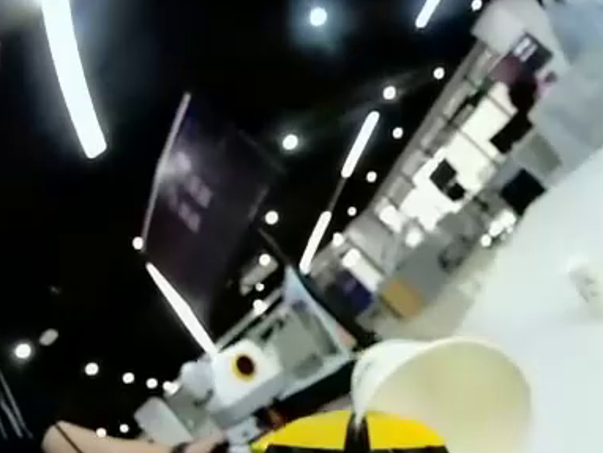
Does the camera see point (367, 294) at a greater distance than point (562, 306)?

yep

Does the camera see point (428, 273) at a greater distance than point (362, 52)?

yep

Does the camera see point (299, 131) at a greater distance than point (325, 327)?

yep

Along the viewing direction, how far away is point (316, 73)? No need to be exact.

3.3 metres

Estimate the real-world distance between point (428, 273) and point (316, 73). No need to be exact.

3.6 metres

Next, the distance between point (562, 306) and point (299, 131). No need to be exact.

3.8 metres

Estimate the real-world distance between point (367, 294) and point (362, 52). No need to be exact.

4.0 metres

